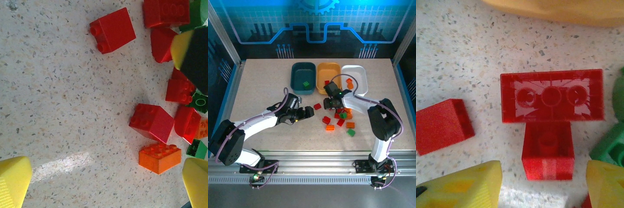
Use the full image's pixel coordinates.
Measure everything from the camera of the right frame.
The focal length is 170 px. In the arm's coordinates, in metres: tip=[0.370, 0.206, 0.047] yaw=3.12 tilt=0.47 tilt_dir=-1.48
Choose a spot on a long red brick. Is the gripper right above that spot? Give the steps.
Long red brick: pixel (551, 97)
Spot straight below the gripper: (544, 163)
Gap right in the picture ≈ 0.005 m
Gap up in the picture ≈ 0.040 m
Picture right, in the arm's axes = (cos(yaw), sin(yaw)) = (cos(3.12), sin(3.12)) = (-1.000, 0.022)
Picture up, in the arm's axes = (-sin(yaw), cos(yaw)) = (-0.022, -1.000)
Move = gap right × picture right + gap up × picture up = 0.005 × (-1.000, 0.022) + 0.040 × (-0.022, -1.000) = (-0.006, -0.040) m
Target = tip + move = (0.370, 0.206) + (-0.006, -0.040) = (0.364, 0.166) m
Length of the move = √((-0.006)² + (-0.040)²) = 0.040 m
Lined up (within 0.02 m)? 0.040 ≥ 0.02, so no
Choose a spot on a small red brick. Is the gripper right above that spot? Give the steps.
Small red brick: pixel (547, 151)
Spot straight below the gripper: (544, 163)
Gap right in the picture ≈ 0.002 m
Gap up in the picture ≈ 0.006 m
Picture right, in the arm's axes = (cos(yaw), sin(yaw)) = (cos(3.12), sin(3.12)) = (-1.000, 0.022)
Picture up, in the arm's axes = (-sin(yaw), cos(yaw)) = (-0.022, -1.000)
Move = gap right × picture right + gap up × picture up = 0.002 × (-1.000, 0.022) + 0.006 × (-0.022, -1.000) = (-0.002, -0.006) m
Target = tip + move = (0.370, 0.206) + (-0.002, -0.006) = (0.368, 0.200) m
Length of the move = √((-0.002)² + (-0.006)²) = 0.006 m
Lined up (within 0.02 m)? 0.006 < 0.02, so yes
